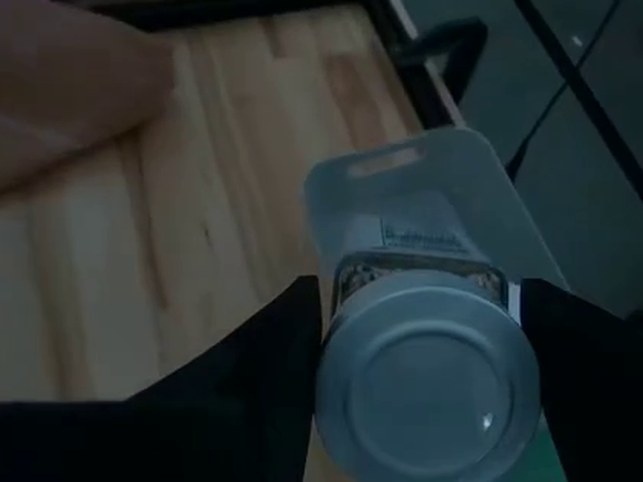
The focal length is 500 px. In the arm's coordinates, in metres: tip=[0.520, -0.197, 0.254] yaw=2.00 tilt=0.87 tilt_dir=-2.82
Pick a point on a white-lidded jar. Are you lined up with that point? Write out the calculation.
White-lidded jar: pixel (423, 372)
Where the gripper would land if it went straight down: (431, 298)
Gap right in the picture ≈ -0.005 m
Gap up in the picture ≈ -0.019 m
Picture right, in the arm's axes = (cos(yaw), sin(yaw)) = (cos(2.00), sin(2.00)) = (-0.416, 0.909)
Picture up, in the arm's axes = (-sin(yaw), cos(yaw)) = (-0.909, -0.416)
Move = gap right · picture right + gap up · picture up = -0.005 · (-0.416, 0.909) + (-0.019) · (-0.909, -0.416) = (0.019, 0.003) m
Target = tip + move = (0.520, -0.197) + (0.019, 0.003) = (0.539, -0.194) m
Distance to move = √(0.019² + 0.003²) = 0.019 m
Lined up (within 0.02 m)? 0.019 < 0.02, so yes
